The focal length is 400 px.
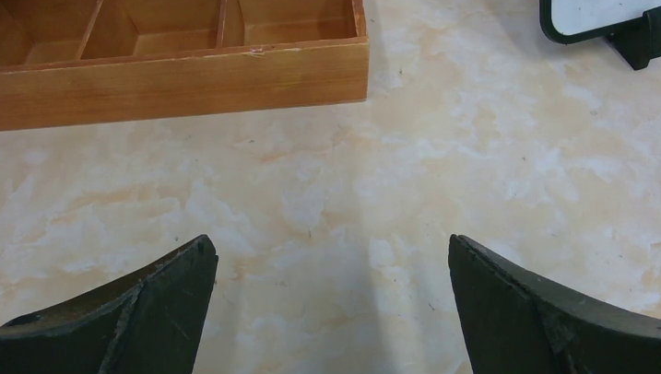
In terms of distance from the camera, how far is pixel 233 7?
283 millimetres

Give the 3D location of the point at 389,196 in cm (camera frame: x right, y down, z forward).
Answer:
(3.4, 0.6, 23.1)

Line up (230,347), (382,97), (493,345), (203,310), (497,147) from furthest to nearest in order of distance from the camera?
1. (382,97)
2. (497,147)
3. (230,347)
4. (203,310)
5. (493,345)

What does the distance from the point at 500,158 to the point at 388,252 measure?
0.09 meters

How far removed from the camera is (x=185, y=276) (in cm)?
11.7

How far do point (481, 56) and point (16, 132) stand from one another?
331 mm

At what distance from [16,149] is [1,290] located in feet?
0.33

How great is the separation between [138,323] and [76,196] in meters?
0.19

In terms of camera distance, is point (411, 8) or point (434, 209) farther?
point (411, 8)

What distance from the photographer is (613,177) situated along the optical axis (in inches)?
9.06

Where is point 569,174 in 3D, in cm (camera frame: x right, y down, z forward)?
(14.0, -0.7, 23.2)

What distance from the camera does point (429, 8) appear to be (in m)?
0.32

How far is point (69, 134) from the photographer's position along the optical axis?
10.61 inches

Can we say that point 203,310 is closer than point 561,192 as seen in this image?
Yes

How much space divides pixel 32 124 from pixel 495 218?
30.5 cm

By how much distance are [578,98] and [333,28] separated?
0.18 meters

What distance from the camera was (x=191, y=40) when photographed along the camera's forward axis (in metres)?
0.31

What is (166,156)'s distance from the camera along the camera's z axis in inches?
10.04

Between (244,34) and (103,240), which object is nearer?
(103,240)

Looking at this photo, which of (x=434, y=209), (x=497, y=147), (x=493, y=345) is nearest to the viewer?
(x=493, y=345)

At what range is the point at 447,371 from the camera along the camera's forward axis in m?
0.18

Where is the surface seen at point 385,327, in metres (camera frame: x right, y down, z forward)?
(0.027, 0.068, 0.192)

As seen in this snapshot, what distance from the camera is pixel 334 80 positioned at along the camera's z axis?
25.3cm
